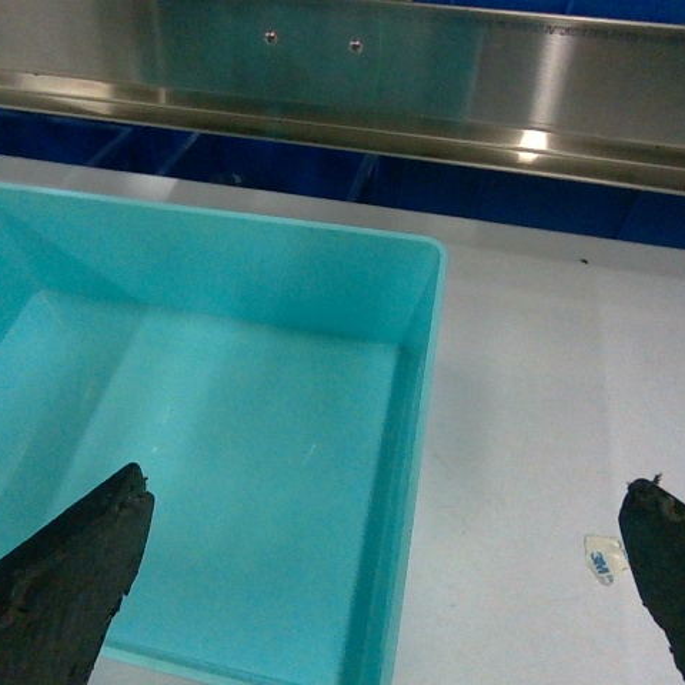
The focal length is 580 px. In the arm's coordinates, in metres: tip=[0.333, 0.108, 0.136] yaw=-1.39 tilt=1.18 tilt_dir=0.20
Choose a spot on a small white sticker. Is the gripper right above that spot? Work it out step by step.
Small white sticker: at (600, 561)
Spot straight below the gripper: (371, 646)
Error right in the picture ≈ 0.130 m
Error up in the picture ≈ 0.060 m
Picture right, in the arm's axes = (cos(yaw), sin(yaw)) = (cos(-1.39), sin(-1.39)) = (0.180, -0.984)
Picture up, in the arm's axes = (-sin(yaw), cos(yaw)) = (0.984, 0.180)
Move = error right × picture right + error up × picture up = 0.130 × (0.180, -0.984) + 0.060 × (0.984, 0.180) = (0.082, -0.117) m
Goal = tip + move = (0.333, 0.108) + (0.082, -0.117) = (0.415, -0.009) m
Length of the move = √(0.082² + (-0.117)²) = 0.143 m
Lined up (within 0.02 m)? 0.143 ≥ 0.02, so no
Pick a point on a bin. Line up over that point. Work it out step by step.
Bin: at (153, 430)
Spot straight below the gripper: (371, 646)
Error right in the picture ≈ -0.136 m
Error up in the picture ≈ 0.139 m
Picture right, in the arm's axes = (cos(yaw), sin(yaw)) = (cos(-1.39), sin(-1.39)) = (0.180, -0.984)
Picture up, in the arm's axes = (-sin(yaw), cos(yaw)) = (0.984, 0.180)
Move = error right × picture right + error up × picture up = -0.136 × (0.180, -0.984) + 0.139 × (0.984, 0.180) = (0.112, 0.159) m
Goal = tip + move = (0.333, 0.108) + (0.112, 0.159) = (0.445, 0.267) m
Length of the move = √(0.112² + 0.159²) = 0.194 m
Already lined up (within 0.02 m)? 0.194 ≥ 0.02, so no
